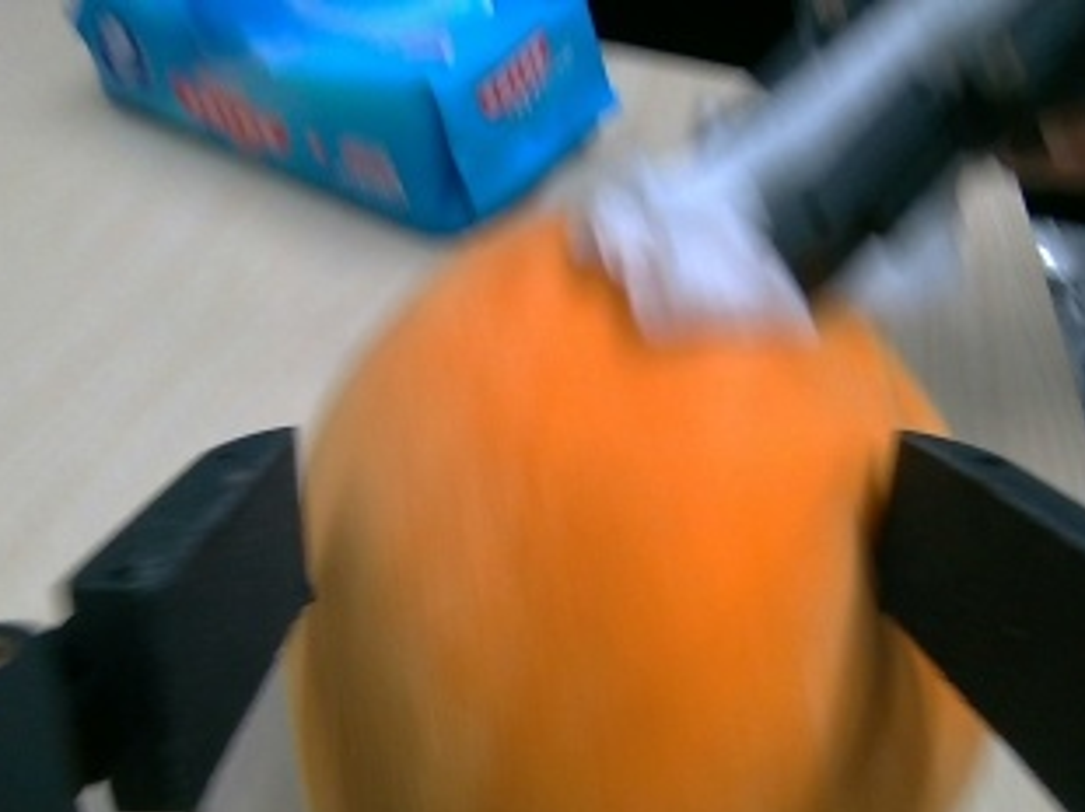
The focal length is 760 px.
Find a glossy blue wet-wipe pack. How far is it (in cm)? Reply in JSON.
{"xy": [418, 103], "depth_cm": 25.2}
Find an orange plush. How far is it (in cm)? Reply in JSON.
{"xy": [600, 659], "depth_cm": 8.9}
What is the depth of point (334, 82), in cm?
26.1
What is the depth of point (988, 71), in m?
0.112
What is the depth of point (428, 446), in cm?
10.9
